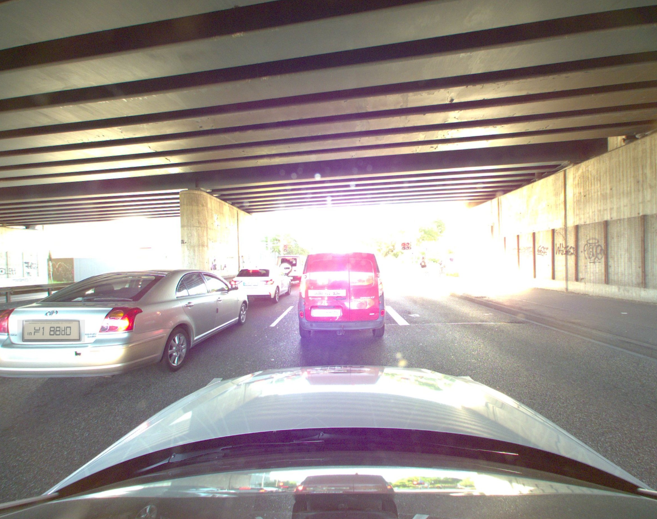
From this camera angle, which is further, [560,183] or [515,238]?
[515,238]

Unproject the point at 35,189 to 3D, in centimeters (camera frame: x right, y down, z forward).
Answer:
(-1582, -374, 1536)

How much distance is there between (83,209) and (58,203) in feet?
7.64

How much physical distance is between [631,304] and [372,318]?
748cm

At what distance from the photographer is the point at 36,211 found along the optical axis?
18.4m

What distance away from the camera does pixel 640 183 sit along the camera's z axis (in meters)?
7.31

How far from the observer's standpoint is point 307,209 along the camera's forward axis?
1960cm

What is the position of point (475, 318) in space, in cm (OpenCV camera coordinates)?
(386, 153, 694)

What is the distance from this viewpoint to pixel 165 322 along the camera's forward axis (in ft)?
12.2

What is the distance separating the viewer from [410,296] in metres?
11.6

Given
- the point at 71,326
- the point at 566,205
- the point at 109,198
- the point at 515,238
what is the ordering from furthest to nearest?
the point at 109,198 → the point at 515,238 → the point at 566,205 → the point at 71,326

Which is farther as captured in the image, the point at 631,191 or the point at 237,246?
the point at 237,246

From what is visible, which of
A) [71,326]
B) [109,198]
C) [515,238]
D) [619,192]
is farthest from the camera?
[109,198]

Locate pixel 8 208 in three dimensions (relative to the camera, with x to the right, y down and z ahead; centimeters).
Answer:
(-1932, -302, 1720)

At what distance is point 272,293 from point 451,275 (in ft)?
49.9

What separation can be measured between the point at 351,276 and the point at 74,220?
87.9 feet

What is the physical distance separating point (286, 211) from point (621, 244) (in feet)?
56.1

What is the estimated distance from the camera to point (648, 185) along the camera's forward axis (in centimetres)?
712

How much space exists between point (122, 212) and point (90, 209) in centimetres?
167

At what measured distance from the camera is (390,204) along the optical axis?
18.4 m

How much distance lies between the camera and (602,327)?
5172 millimetres

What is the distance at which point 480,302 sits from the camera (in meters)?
9.24

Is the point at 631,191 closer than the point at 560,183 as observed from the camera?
Yes
